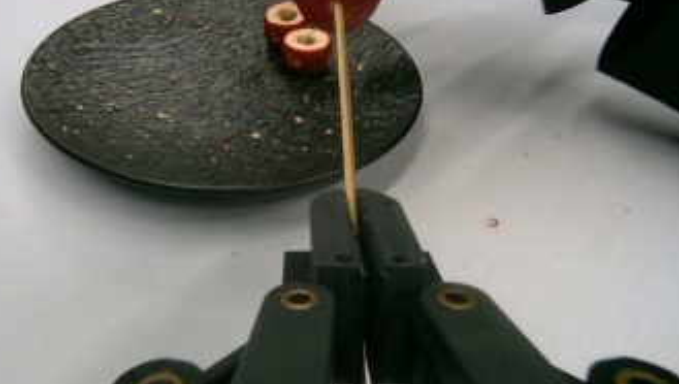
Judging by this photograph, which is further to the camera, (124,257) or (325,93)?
(325,93)

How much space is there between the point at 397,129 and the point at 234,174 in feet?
0.271

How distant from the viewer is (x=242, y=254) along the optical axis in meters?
0.180

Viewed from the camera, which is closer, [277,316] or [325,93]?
[277,316]

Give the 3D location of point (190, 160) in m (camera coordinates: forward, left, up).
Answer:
(0.194, 0.066, 0.014)

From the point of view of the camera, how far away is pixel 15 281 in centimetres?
15.6

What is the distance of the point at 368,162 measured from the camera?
20.1 centimetres

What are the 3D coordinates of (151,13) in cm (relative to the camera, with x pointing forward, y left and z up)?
(28.4, 12.2, 11.6)

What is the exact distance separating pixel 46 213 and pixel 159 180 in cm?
5.6

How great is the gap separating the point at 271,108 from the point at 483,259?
131 mm

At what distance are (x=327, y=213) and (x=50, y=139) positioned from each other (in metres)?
0.145

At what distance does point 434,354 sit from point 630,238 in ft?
0.642

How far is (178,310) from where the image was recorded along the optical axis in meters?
0.158

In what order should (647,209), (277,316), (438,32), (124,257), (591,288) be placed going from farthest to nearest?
(438,32) > (647,209) > (591,288) > (124,257) > (277,316)

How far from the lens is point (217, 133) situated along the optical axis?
21.8 centimetres

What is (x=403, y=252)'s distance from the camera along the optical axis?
3.18 inches

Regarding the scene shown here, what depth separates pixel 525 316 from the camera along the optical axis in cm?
17.8

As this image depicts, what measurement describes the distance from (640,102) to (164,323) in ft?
1.077

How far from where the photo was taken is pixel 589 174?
25.1cm

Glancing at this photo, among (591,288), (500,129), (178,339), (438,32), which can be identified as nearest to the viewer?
(178,339)

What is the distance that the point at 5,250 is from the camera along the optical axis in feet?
0.541

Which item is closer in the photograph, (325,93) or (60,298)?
(60,298)

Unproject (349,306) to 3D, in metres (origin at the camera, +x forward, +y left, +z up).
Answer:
(0.079, -0.002, -0.020)
